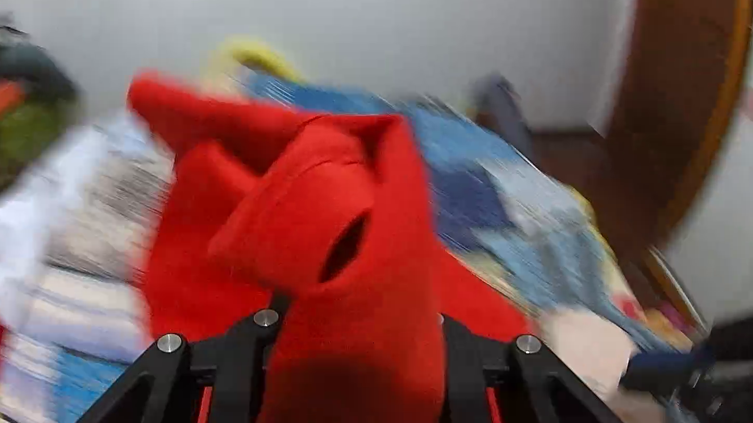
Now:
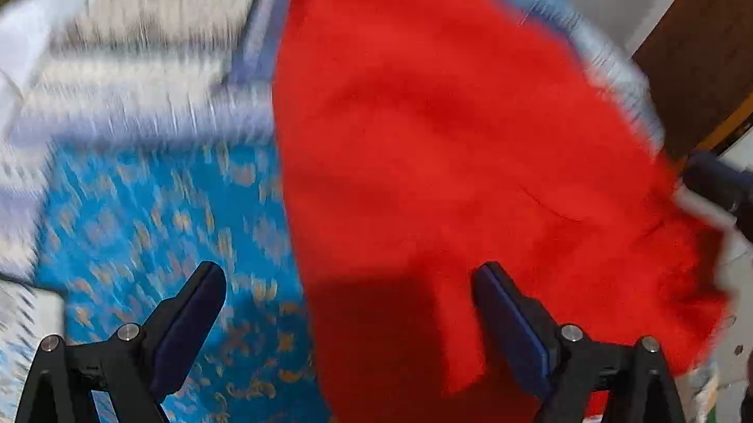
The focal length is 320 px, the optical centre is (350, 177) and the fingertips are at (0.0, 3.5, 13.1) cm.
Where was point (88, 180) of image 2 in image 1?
[85, 378]
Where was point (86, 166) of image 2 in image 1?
[81, 368]
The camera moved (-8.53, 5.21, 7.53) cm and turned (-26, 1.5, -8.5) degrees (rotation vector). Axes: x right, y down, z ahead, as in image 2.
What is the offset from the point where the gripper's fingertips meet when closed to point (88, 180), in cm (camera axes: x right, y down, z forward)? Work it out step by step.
Same point in image 1: (85, 378)
Lens distortion: too large to triangulate
Depth ≈ 18.4 cm
Right of the camera ≈ -20.0 cm
Down from the camera ≈ 0.3 cm
From the fingertips = (right, down, depth) − fingertips = (-20.0, 0.3, 18.4) − (0.0, 3.5, 13.1) = (-20.0, -3.2, 5.3) cm
Between the fingers? no
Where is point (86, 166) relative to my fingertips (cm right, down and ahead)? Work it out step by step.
Same point in image 1: (81, 368)
Lens distortion: too large to triangulate
Depth ≈ 18.6 cm
Right of the camera ≈ -20.6 cm
Down from the camera ≈ -0.8 cm
From the fingertips = (right, down, depth) − fingertips = (-20.6, -0.8, 18.6) − (0.0, 3.5, 13.1) = (-20.6, -4.3, 5.5) cm
Between the fingers? no
